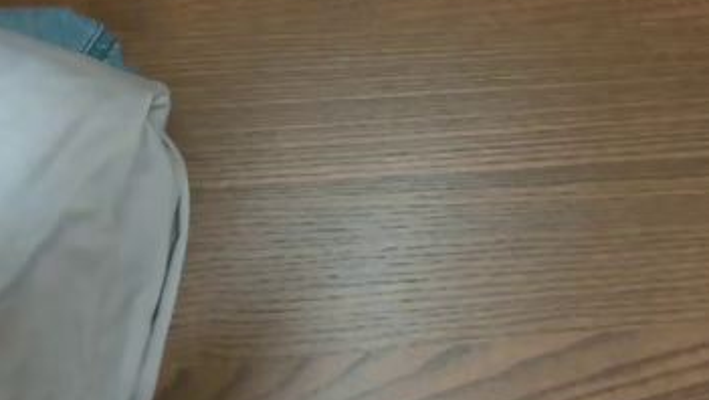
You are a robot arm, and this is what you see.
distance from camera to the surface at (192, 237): 33 centimeters
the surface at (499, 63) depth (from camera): 37 centimeters
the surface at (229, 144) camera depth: 34 centimeters
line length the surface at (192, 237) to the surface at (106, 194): 8 centimeters
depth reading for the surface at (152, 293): 28 centimeters
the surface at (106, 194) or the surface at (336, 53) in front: the surface at (106, 194)
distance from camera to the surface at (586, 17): 38 centimeters
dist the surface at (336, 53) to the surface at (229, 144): 8 centimeters
